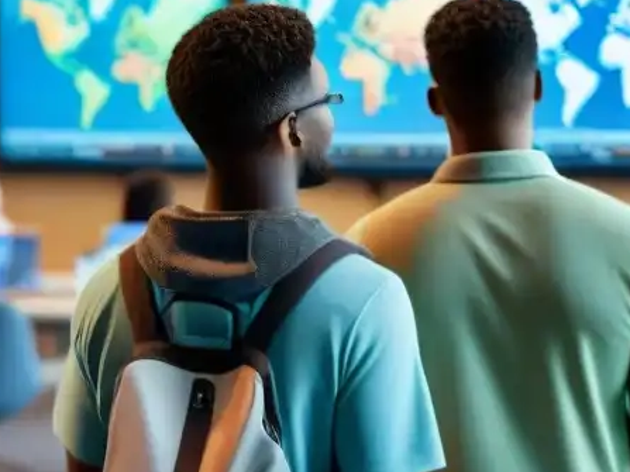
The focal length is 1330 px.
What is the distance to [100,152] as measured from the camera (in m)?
6.69

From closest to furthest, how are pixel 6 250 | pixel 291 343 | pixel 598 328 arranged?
pixel 291 343 < pixel 598 328 < pixel 6 250

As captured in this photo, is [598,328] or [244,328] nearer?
[244,328]

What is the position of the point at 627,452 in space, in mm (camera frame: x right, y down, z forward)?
(416, 288, 1765)

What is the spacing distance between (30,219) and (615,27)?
10.2 feet

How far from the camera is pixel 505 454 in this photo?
170 centimetres

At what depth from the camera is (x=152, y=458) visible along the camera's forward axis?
4.24ft

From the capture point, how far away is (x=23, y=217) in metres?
6.91

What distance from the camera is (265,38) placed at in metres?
1.32

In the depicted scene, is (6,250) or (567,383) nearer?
(567,383)

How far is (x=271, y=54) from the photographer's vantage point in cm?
132

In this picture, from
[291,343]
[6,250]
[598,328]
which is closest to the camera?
[291,343]

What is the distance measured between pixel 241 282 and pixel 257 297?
0.07ft

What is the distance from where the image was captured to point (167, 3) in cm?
660

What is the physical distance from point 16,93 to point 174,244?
18.5 ft

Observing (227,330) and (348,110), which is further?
(348,110)

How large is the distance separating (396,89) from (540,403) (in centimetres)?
484

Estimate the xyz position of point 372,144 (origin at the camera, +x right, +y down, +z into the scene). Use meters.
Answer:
(0.28, -0.45, 6.47)

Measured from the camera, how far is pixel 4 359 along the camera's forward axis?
5.01 meters

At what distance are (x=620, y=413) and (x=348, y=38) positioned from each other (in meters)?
4.86

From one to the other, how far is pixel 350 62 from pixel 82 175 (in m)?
1.50

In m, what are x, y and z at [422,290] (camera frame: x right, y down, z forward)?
(0.14, 0.07, 1.72)

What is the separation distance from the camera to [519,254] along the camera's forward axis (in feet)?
5.58
